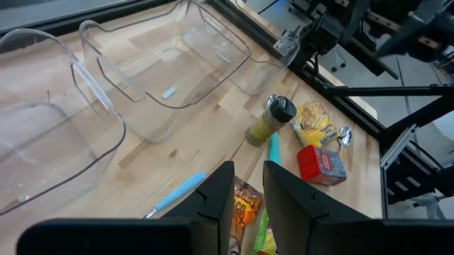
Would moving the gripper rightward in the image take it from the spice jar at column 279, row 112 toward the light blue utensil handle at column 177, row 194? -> No.
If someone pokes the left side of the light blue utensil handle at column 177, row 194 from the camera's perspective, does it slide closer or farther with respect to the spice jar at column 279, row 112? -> Closer.
